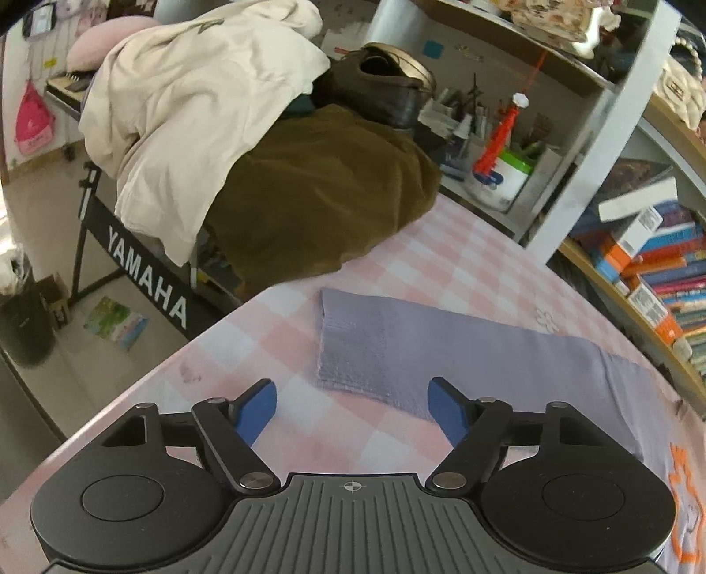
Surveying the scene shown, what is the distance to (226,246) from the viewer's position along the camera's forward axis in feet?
0.730

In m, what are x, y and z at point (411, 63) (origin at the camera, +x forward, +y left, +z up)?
(0.389, -0.084, 0.357)

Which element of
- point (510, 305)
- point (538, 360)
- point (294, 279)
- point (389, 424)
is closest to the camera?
point (389, 424)

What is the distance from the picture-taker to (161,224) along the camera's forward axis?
224 mm

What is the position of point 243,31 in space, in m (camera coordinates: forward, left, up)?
(0.251, 0.120, 0.298)

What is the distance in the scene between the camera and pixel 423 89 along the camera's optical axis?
31.0 centimetres

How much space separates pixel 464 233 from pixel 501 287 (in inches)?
3.68

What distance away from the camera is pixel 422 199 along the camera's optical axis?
0.974 feet

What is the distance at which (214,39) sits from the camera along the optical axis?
237 millimetres

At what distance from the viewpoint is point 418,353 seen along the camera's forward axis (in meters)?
0.213

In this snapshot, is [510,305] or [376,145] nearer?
[376,145]

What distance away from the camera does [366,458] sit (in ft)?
0.493

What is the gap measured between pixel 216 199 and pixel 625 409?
17.73 inches

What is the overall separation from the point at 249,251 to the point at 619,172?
529mm

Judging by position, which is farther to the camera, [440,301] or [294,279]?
[440,301]

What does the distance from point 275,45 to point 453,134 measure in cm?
37.6

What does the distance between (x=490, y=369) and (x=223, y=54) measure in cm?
37.5

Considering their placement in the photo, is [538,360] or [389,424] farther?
[538,360]

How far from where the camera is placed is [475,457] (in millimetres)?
67

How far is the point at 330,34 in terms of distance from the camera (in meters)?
0.498

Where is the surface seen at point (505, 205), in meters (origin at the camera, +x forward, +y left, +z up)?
(0.484, -0.249, 0.162)

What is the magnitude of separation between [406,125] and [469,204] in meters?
0.224

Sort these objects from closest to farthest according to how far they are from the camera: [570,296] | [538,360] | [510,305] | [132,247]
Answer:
[538,360] < [510,305] < [570,296] < [132,247]
